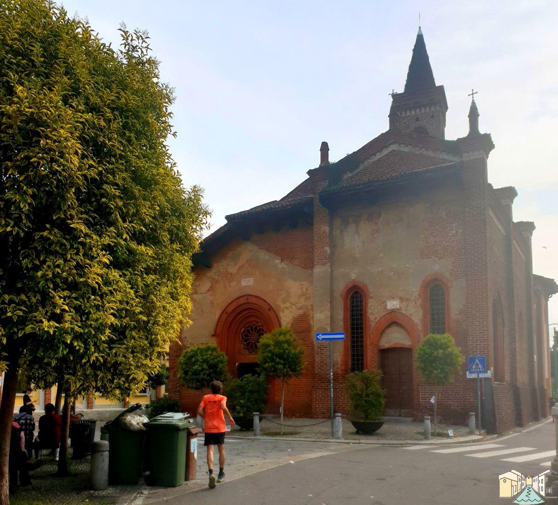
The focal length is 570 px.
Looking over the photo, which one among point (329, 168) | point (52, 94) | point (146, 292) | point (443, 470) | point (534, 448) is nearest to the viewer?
point (52, 94)

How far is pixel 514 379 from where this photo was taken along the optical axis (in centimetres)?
2345

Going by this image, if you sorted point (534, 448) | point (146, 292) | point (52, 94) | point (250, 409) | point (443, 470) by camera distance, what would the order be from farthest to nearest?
point (250, 409)
point (534, 448)
point (443, 470)
point (146, 292)
point (52, 94)

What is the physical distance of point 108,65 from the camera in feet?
27.7

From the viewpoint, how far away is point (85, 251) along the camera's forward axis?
24.8ft

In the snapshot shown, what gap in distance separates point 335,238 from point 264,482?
47.2 ft

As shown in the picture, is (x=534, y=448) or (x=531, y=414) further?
(x=531, y=414)

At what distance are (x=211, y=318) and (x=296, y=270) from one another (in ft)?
16.1

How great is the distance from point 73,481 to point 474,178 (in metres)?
16.0

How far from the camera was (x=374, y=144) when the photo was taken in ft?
76.7

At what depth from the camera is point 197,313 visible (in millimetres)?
26281

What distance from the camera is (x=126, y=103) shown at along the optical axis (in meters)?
8.41

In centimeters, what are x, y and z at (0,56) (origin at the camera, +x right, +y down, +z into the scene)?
(-361, -253, 735)

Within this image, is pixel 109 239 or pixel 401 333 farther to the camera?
pixel 401 333

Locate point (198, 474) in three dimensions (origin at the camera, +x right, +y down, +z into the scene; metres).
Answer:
(-1.43, 3.93, 10.04)

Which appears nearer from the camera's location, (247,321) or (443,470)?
(443,470)

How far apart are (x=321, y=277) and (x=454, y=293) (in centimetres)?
523

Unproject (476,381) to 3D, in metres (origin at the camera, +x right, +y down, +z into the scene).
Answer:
(6.52, 4.25, 18.72)

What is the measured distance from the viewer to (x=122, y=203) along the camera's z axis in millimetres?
8242

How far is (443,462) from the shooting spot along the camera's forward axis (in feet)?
37.6

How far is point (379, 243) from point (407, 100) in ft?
45.8

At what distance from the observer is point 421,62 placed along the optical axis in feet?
112

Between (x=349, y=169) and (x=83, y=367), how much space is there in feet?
56.9
